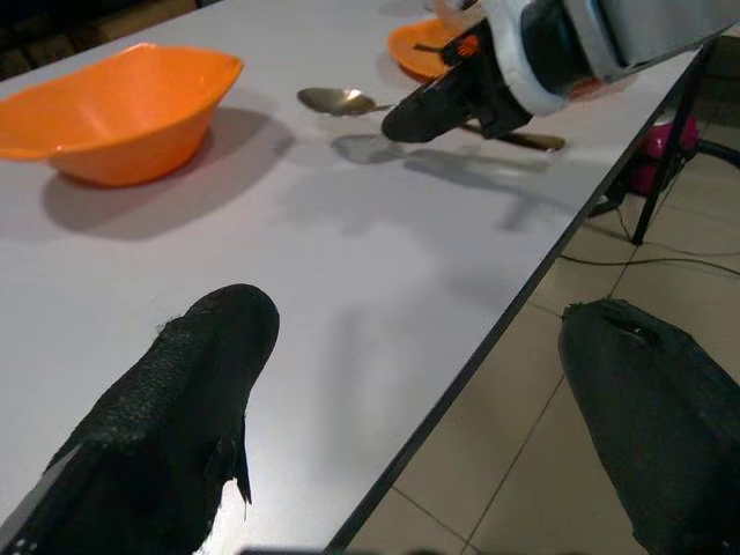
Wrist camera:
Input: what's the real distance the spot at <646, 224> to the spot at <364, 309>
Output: 1.105 meters
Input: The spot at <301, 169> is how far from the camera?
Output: 0.348 meters
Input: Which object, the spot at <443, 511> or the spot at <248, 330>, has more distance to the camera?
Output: The spot at <443, 511>
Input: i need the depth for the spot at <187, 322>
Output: 0.076 meters
